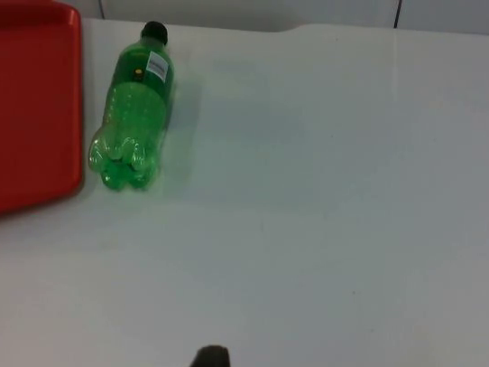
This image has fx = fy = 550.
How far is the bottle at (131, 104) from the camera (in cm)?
52.3
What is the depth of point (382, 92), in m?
0.62
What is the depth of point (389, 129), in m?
0.58
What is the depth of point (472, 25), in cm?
68.4
